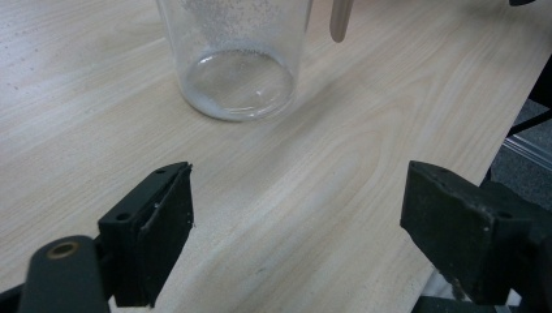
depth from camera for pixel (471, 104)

about 20.2 centimeters

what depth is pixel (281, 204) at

about 14.6 centimeters

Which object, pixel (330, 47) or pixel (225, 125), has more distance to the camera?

pixel (330, 47)

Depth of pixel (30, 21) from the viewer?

about 21.0 centimeters

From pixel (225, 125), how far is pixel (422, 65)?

about 16.4 centimeters

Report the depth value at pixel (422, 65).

about 22.3 centimeters

